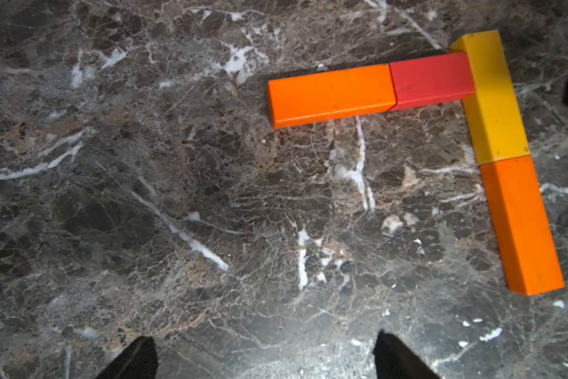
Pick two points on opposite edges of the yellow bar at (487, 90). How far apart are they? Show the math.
Real size ~ 9.0 cm
Edges: (473, 33), (504, 159)
Apparent size = sqrt((504 - 473)**2 + (159 - 33)**2) = 130 px
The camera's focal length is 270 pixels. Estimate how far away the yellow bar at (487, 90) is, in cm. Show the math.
Distance = focal length * real size / apparent size = 270 * 9.0 / 130 = 18.7 cm
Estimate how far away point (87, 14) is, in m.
0.198
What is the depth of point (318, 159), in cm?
19.8
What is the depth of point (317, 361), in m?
0.185
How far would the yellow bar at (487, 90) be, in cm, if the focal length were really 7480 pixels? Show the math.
Distance = focal length * real size / apparent size = 7480 * 9.0 / 130 = 517.8 cm
